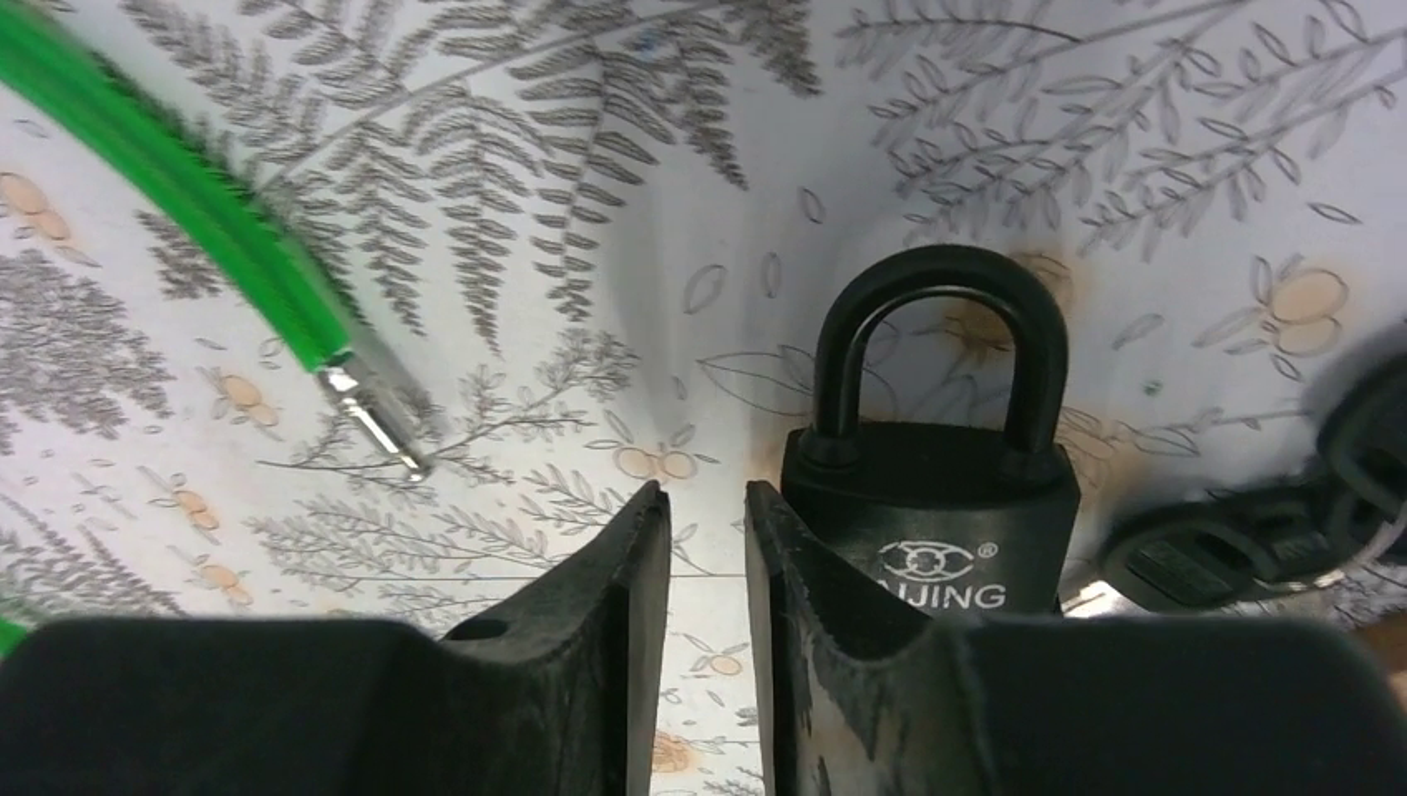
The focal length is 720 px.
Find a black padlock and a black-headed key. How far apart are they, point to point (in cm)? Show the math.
Black padlock: pixel (939, 481), depth ≈ 12.8 cm
Black-headed key: pixel (1228, 548), depth ≈ 13.8 cm
Gap across the image ≈ 6.2 cm
Depth gap = 13.8 − 12.8 = 1.0 cm
Distance = √(gap across the image² + depth gap²) = √(6.2² + 1.0²) = 6.3 cm
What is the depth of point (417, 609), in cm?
22.5
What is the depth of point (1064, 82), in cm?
10.5
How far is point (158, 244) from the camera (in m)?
0.159
